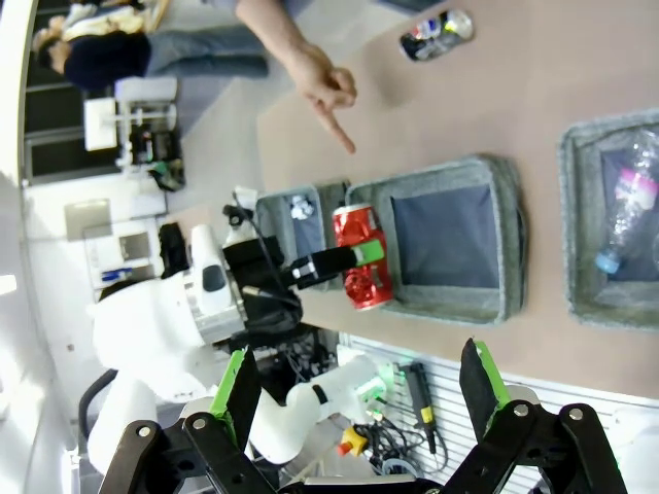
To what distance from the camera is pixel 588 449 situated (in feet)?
0.237

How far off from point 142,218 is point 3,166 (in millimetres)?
2445

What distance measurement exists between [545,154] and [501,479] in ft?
1.539

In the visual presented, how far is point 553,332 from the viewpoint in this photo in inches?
18.05

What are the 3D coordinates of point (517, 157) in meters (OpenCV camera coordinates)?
(0.262, -0.133, 0.464)

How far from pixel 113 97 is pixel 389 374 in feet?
16.562

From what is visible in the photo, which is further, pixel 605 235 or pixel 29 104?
pixel 29 104

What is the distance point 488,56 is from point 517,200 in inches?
8.39

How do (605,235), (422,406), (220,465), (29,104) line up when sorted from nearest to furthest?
1. (220,465)
2. (605,235)
3. (422,406)
4. (29,104)

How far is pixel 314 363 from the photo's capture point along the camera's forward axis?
264.5 centimetres

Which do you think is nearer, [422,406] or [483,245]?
[483,245]

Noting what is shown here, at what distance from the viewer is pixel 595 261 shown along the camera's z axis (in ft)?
1.262

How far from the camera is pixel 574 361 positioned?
0.433m

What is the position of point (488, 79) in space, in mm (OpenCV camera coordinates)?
(232, -252, 469)

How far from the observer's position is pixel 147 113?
4.518 m

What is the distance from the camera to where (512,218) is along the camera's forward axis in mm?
451

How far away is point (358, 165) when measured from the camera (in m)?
0.732

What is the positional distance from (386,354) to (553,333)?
556 mm

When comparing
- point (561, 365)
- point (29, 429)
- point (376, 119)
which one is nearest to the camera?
point (561, 365)

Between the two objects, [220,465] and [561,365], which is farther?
[561,365]

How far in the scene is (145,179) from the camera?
5437mm

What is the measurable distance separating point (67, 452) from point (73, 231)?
3.166 m

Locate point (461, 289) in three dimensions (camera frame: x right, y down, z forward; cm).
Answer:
(21.6, 5.5, 58.0)
